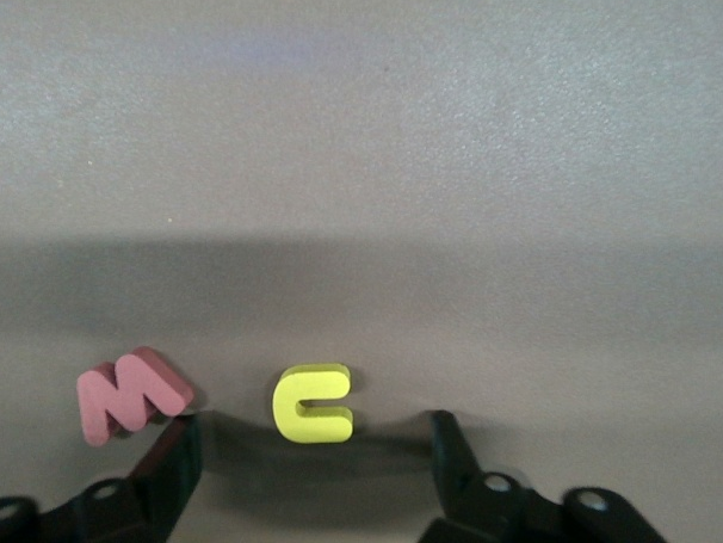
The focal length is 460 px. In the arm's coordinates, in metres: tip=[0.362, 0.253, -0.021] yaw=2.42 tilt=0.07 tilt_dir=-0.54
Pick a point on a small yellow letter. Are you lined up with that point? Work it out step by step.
Small yellow letter: pixel (302, 424)
Where the gripper would land: (315, 426)
Error right in the image ≈ -0.002 m
Error up in the image ≈ 0.011 m
Image right, in the arm's axes = (cos(yaw), sin(yaw)) = (cos(2.42), sin(2.42)) = (-0.751, 0.661)
Image up, in the arm's axes = (-sin(yaw), cos(yaw)) = (-0.661, -0.751)
Move = error right * image right + error up * image up = -0.002 * (-0.751, 0.661) + 0.011 * (-0.661, -0.751) = (-0.006, -0.010) m
Target = tip + move = (0.362, 0.253) + (-0.006, -0.010) = (0.356, 0.243) m
Length of the move = sqrt((-0.006)^2 + (-0.010)^2) = 0.012 m
Lined up (within 0.02 m)? 0.012 < 0.02, so yes
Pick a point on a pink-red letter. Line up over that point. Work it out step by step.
Pink-red letter: pixel (119, 394)
Where the gripper would land: (315, 426)
Error right in the image ≈ -0.060 m
Error up in the image ≈ 0.019 m
Image right, in the arm's axes = (cos(yaw), sin(yaw)) = (cos(2.42), sin(2.42)) = (-0.751, 0.661)
Image up, in the arm's axes = (-sin(yaw), cos(yaw)) = (-0.661, -0.751)
Move = error right * image right + error up * image up = -0.060 * (-0.751, 0.661) + 0.019 * (-0.661, -0.751) = (0.033, -0.054) m
Target = tip + move = (0.362, 0.253) + (0.033, -0.054) = (0.395, 0.199) m
Length of the move = sqrt(0.033^2 + (-0.054)^2) = 0.063 m
Lined up before moving (within 0.02 m)? 0.063 >= 0.02, so no
